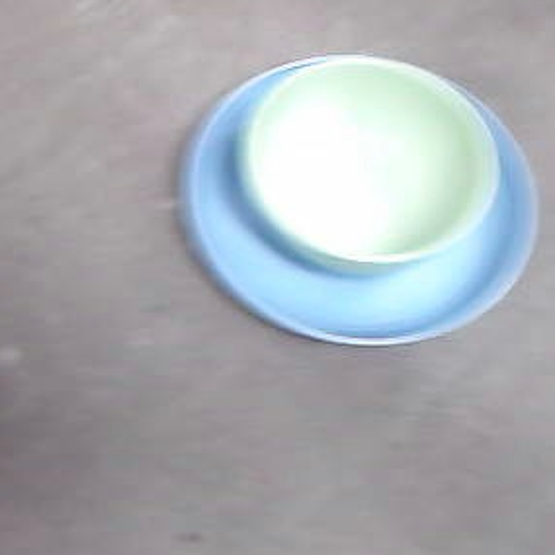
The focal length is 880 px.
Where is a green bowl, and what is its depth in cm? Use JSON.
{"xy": [370, 159], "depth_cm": 54.6}
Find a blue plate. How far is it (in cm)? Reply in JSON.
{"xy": [426, 299], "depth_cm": 49.2}
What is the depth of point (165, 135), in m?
0.556
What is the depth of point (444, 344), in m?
0.489
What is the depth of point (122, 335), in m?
0.480
